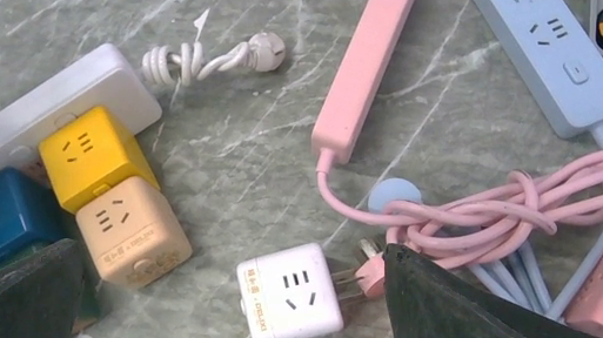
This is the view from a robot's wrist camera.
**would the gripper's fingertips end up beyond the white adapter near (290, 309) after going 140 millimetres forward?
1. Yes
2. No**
1

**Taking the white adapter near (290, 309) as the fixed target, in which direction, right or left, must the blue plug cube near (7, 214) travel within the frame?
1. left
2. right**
2

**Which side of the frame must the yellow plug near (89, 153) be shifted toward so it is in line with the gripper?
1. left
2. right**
2

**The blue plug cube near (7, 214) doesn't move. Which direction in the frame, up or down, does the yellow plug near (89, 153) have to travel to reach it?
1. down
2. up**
1

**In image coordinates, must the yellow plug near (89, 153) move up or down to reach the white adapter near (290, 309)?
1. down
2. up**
1

